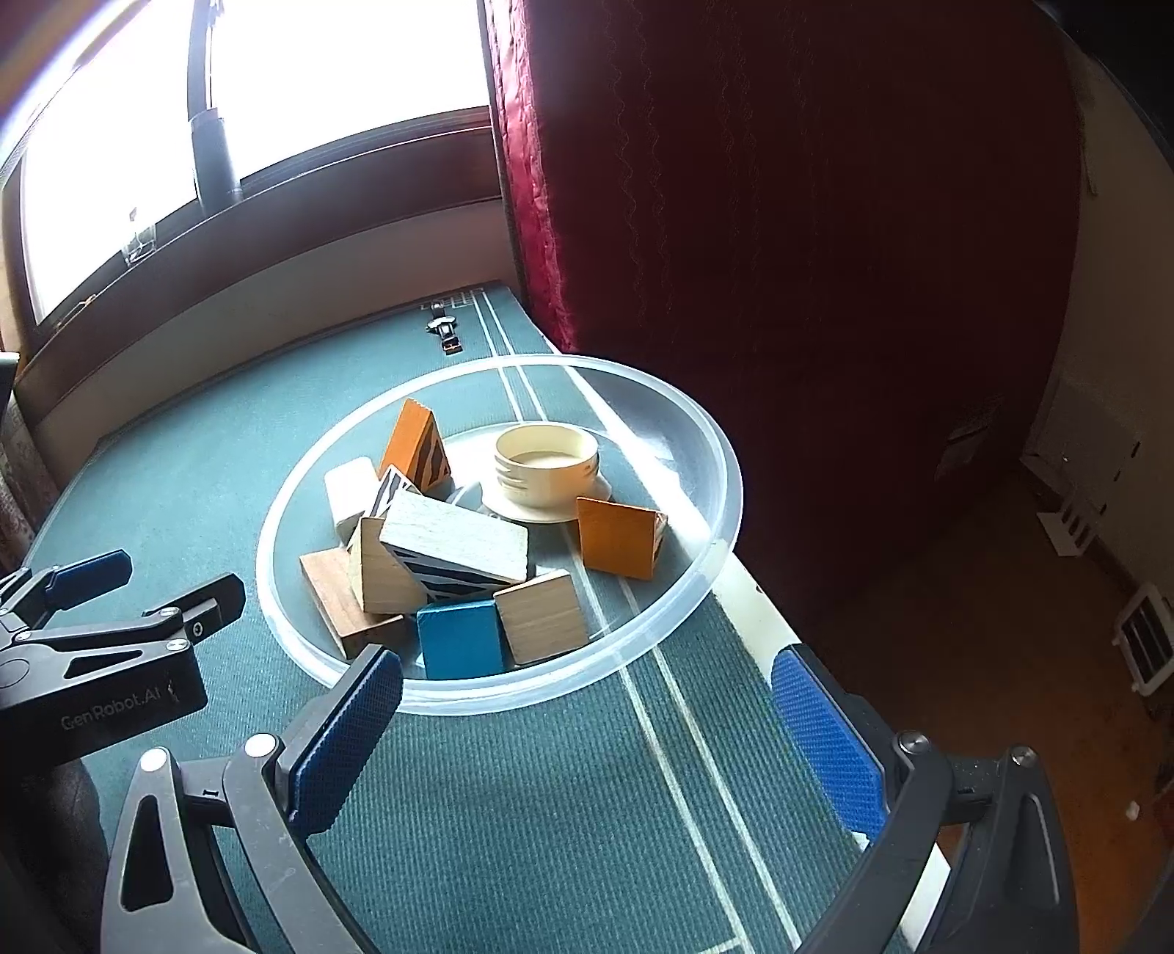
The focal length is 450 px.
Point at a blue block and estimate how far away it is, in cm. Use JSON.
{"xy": [458, 634], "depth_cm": 15.5}
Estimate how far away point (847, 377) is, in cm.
49.3
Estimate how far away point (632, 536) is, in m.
0.171
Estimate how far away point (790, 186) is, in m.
0.323
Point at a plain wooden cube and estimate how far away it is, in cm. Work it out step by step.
Pixel: (540, 610)
Edges: (504, 630), (579, 605)
Size in the image = √((579 − 504)² + (630 − 605)²) = 79 px
Real size ≈ 2.9 cm
Depth = focal length × real size / size in the image = 450 × 2.9 / 79 = 16.5 cm
